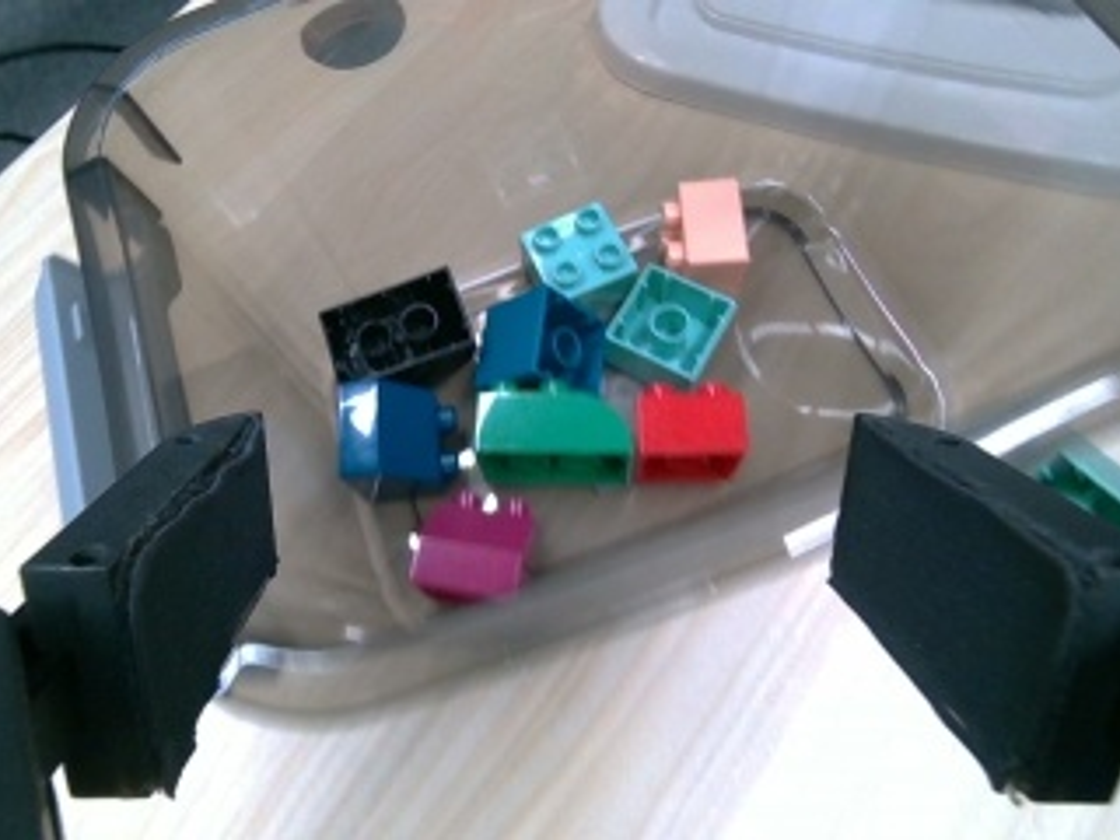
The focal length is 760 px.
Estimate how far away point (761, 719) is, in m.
0.23
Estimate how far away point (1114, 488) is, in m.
0.22
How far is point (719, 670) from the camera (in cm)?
23.5
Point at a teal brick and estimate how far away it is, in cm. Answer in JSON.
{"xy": [673, 320], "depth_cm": 25.2}
